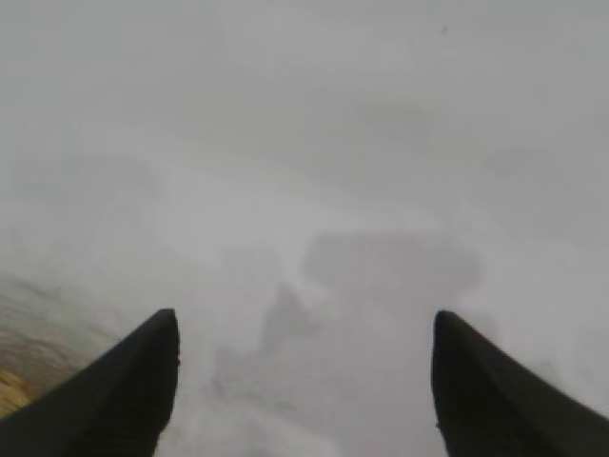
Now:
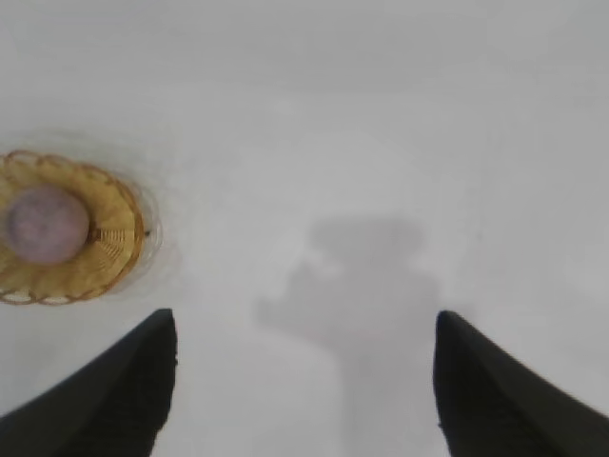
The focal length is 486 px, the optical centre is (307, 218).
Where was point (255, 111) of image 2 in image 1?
[318, 329]
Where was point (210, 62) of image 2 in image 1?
[264, 235]
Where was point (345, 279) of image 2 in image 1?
out of view
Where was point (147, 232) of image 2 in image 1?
out of view
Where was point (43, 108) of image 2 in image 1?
[15, 255]
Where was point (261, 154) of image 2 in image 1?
[315, 405]
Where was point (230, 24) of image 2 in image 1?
[304, 182]
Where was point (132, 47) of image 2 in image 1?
[157, 190]
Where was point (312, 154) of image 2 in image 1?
[400, 427]
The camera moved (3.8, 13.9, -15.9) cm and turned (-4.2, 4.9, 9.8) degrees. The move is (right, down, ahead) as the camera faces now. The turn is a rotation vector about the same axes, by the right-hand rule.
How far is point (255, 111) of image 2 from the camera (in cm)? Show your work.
Same point in image 1: (318, 329)
Lens distortion: small
Corrected for the turn = (318, 329) rotated by (4.2, -4.9, -9.8) degrees = (292, 292)
Shift in y = 292 - 111 = 181 px
Pixels from centre = 292 - 218 = 74 px
Depth = (focal length · move down - pixels from centre · move ahead) / shift = (486 · 13.9 - 74 · (-15.9)) / 181 = (6755.4 - (-1176.6)) / 181 = 7932 / 181 = 43.8 cm
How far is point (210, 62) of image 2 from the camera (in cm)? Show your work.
Same point in image 1: (264, 235)
Lens distortion: small
Corrected for the turn = (264, 235) rotated by (4.2, -4.9, -9.8) degrees = (222, 210)
Shift in y = 210 - 62 = 148 px
Pixels from centre = 210 - 218 = -8 px
Depth = (focal length · move down - pixels from centre · move ahead) / shift = (486 · 13.9 - (-8) · (-15.9)) / 148 = (6755.4 - 127.2) / 148 = 6628.2 / 148 = 44.8 cm
